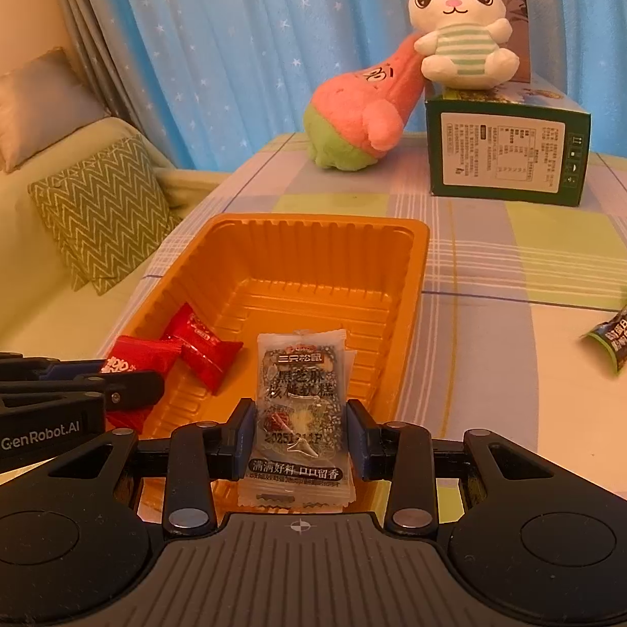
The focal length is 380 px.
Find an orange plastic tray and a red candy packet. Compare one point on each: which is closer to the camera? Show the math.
Orange plastic tray: pixel (250, 275), depth ≈ 39.4 cm
Red candy packet: pixel (205, 354), depth ≈ 29.6 cm
Compare the depths: 29.6 < 39.4
Answer: red candy packet
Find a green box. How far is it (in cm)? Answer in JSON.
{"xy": [511, 141], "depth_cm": 35.7}
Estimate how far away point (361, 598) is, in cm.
4.0
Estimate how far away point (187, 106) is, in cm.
110.8
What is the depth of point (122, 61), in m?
1.008
